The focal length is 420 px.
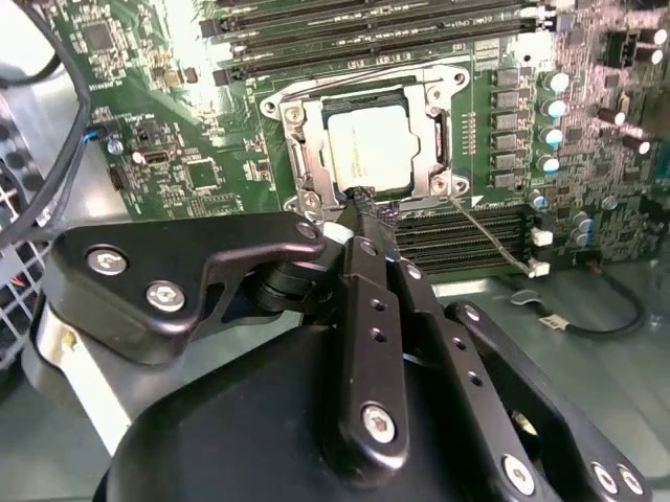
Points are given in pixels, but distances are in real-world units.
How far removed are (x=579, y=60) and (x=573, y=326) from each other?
0.427 feet

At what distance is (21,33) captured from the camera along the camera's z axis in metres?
0.208

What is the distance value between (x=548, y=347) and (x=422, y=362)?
5.73 inches

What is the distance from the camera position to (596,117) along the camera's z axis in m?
0.206

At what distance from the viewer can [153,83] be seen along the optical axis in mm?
205

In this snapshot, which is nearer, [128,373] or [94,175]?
[128,373]

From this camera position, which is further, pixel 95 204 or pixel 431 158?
pixel 95 204

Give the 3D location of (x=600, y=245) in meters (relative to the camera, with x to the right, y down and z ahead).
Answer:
(0.157, -0.002, 0.242)

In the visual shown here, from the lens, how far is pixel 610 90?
0.200 meters

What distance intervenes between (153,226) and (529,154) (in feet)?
0.646

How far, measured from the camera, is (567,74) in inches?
7.75

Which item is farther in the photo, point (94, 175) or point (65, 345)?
point (94, 175)

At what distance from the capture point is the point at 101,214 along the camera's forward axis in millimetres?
259

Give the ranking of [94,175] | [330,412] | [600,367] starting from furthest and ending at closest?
[94,175] → [600,367] → [330,412]

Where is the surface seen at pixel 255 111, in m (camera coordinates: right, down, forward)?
(-0.039, -0.070, 0.211)

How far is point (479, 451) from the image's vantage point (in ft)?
0.216

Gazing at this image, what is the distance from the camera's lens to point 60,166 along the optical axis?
0.607 ft

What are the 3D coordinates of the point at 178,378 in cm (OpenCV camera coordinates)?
(-2.7, 2.3, 7.2)

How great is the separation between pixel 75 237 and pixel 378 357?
0.190 ft

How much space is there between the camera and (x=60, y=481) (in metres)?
0.178

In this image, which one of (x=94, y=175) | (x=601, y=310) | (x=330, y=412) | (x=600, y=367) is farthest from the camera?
(x=94, y=175)

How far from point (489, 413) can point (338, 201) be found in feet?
0.536

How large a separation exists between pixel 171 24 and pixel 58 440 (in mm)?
207
